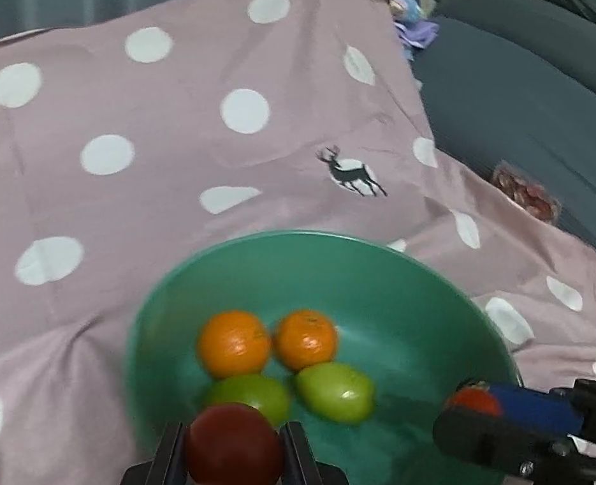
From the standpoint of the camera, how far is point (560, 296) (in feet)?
1.529

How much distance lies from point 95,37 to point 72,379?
0.512 metres

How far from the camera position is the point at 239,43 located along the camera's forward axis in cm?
55.0

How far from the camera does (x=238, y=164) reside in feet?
1.674

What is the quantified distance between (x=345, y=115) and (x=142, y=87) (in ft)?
0.958

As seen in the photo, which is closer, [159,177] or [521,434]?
[521,434]

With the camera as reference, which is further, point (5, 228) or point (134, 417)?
point (5, 228)

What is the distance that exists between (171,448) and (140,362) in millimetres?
91

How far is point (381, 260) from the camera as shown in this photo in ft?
0.876

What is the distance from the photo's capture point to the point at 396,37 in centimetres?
60.0

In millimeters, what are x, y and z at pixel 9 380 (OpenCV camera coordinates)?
(-184, 80, 190)

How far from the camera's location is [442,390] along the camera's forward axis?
24.1 cm

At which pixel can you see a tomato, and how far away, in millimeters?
[235, 451], 92 millimeters

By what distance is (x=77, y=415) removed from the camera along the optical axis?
0.610 feet

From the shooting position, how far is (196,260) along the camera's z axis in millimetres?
227

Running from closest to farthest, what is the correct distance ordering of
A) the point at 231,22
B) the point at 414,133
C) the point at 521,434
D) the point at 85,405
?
the point at 521,434 < the point at 85,405 < the point at 231,22 < the point at 414,133

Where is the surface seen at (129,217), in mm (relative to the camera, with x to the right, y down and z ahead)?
(-172, -31, 382)

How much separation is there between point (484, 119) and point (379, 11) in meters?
0.252
